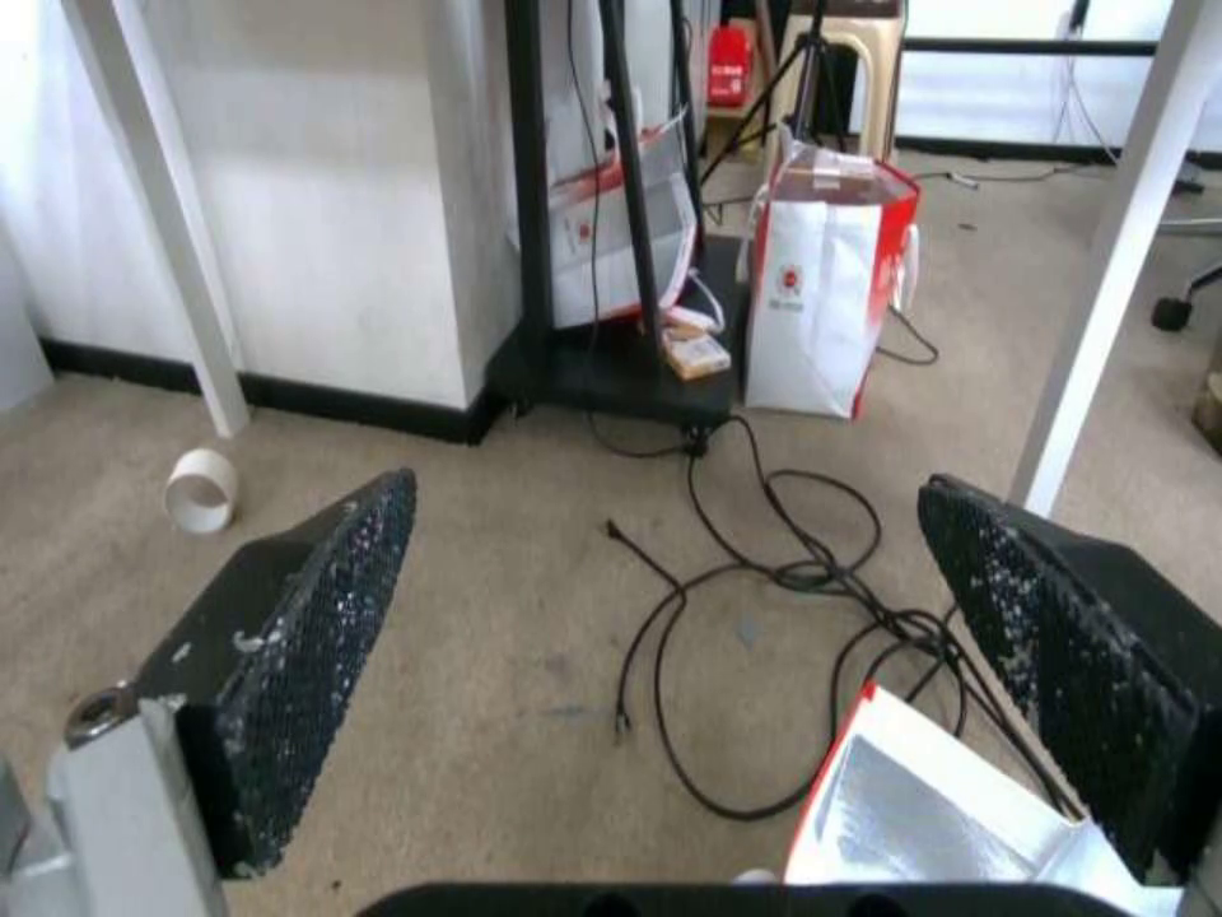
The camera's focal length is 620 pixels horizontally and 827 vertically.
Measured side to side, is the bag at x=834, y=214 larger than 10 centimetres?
Yes

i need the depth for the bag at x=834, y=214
Around 0.960 metres.

